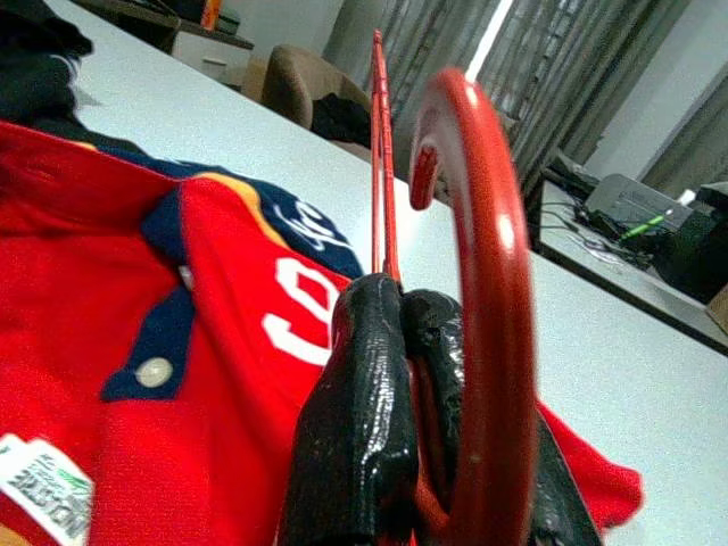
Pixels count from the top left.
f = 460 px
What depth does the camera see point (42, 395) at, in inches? ~6.8 inches
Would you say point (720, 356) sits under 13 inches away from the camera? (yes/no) no
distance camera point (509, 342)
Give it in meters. ~0.062 meters
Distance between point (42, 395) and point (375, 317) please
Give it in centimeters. ~16.3 centimeters
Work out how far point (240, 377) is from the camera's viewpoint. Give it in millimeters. ~180 millimeters
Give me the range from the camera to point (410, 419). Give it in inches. ~2.5 inches
